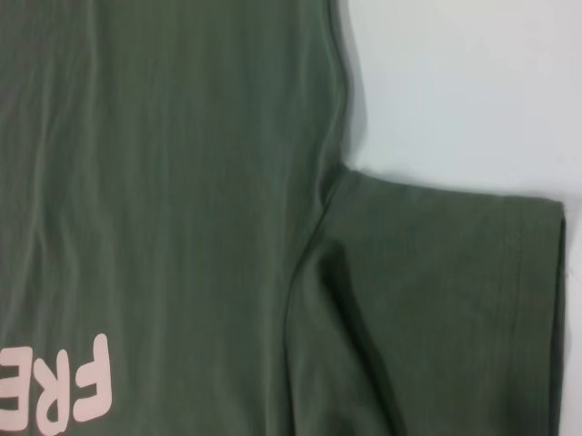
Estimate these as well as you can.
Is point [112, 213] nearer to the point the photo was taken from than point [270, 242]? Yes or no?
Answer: No.
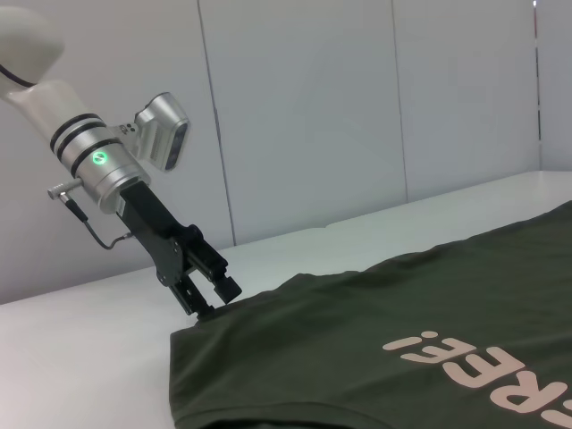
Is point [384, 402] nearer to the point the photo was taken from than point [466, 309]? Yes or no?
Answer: Yes.
